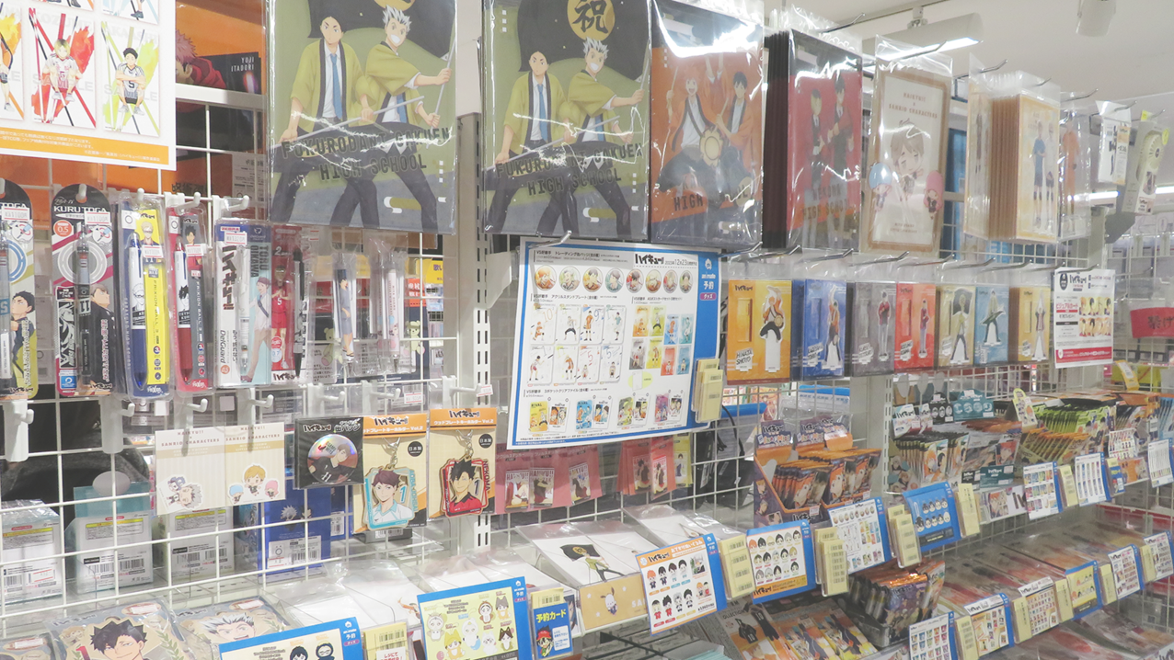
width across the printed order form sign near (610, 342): 29 centimeters
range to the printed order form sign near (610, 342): 123 centimeters
